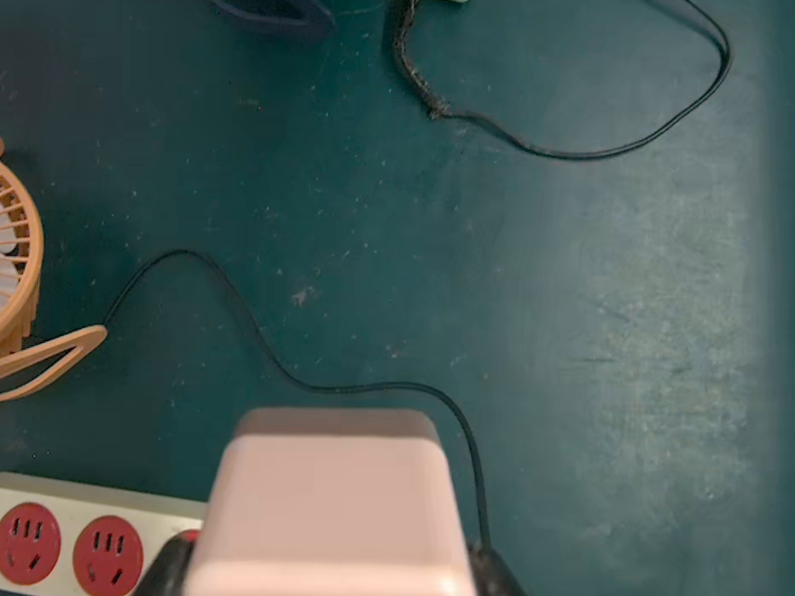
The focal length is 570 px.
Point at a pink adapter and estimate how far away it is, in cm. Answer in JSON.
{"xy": [333, 547], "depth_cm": 7.5}
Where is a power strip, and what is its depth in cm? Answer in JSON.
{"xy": [37, 536], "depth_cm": 29.0}
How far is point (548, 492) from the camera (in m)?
0.29
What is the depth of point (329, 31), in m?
0.34
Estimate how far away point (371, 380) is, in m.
0.31
